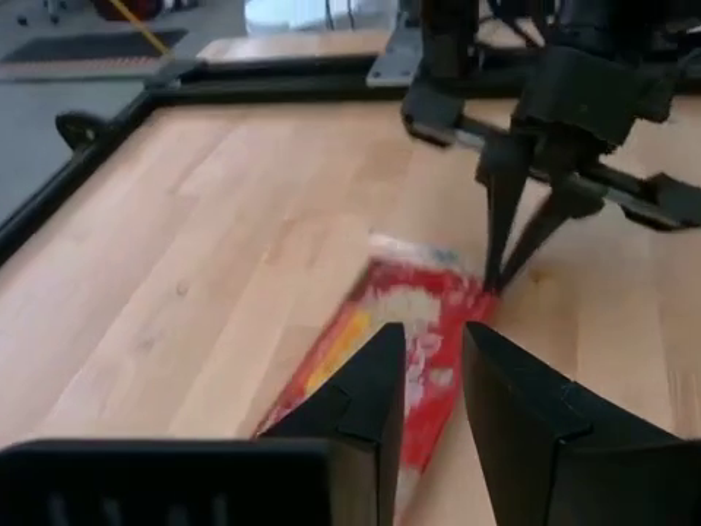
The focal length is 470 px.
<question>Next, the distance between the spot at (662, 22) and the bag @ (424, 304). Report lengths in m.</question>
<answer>0.192 m</answer>
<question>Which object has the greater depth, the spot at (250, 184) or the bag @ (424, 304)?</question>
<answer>The spot at (250, 184)</answer>
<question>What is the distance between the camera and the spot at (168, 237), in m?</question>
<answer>0.431 m</answer>
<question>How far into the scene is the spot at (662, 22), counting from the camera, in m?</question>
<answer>0.212 m</answer>
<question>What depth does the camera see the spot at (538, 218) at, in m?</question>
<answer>0.265 m</answer>
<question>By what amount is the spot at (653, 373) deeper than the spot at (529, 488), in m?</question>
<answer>0.181 m</answer>
